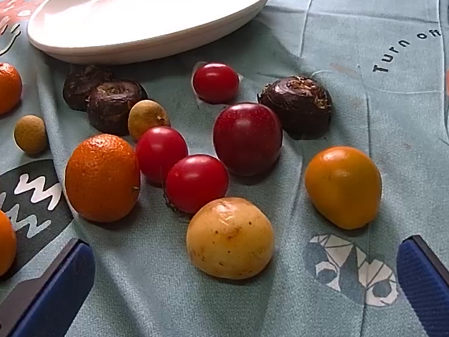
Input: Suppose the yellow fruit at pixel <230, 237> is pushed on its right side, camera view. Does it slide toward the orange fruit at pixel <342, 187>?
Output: no
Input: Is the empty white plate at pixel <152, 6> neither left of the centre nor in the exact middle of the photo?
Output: no
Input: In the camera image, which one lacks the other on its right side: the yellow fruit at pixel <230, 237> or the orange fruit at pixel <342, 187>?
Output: the orange fruit
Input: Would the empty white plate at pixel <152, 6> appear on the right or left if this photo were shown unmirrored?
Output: left
